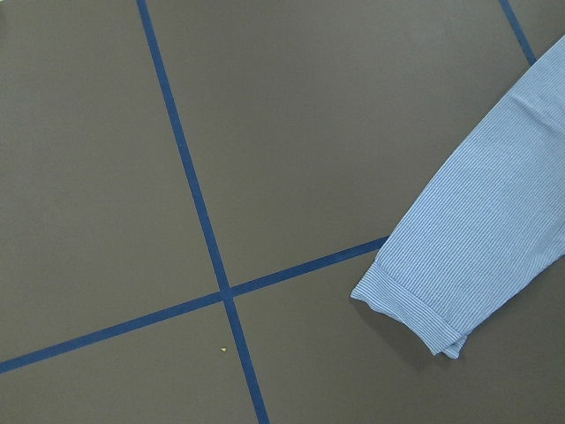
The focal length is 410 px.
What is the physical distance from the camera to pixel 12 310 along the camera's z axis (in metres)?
0.40

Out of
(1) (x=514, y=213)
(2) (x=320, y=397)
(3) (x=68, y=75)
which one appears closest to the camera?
(2) (x=320, y=397)

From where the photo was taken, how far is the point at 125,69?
0.45 m

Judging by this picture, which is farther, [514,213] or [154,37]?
[154,37]

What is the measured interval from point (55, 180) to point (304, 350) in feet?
1.01

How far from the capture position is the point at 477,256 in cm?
40.9

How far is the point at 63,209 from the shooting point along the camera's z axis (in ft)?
1.38

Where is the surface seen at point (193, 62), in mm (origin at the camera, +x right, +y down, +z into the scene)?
(-99, -168, 454)

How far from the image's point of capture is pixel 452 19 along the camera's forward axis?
1.534ft

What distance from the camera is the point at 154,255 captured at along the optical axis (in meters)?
0.41

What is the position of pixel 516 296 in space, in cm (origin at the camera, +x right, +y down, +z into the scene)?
(23.4, 8.2, 41.1)

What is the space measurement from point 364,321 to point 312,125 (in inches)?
8.27

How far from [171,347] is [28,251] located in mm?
176

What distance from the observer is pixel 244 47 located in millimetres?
458

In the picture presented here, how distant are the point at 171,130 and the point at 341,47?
0.686 ft

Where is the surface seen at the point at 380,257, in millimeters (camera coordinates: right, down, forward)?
(97, 43, 412)

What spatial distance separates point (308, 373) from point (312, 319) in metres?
0.05

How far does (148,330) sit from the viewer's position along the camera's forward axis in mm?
400

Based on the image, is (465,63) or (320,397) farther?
(465,63)

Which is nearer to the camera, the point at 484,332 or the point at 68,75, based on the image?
the point at 484,332

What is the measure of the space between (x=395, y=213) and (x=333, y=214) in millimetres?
64

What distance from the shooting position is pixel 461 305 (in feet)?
1.30

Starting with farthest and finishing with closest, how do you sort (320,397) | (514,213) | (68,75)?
1. (68,75)
2. (514,213)
3. (320,397)
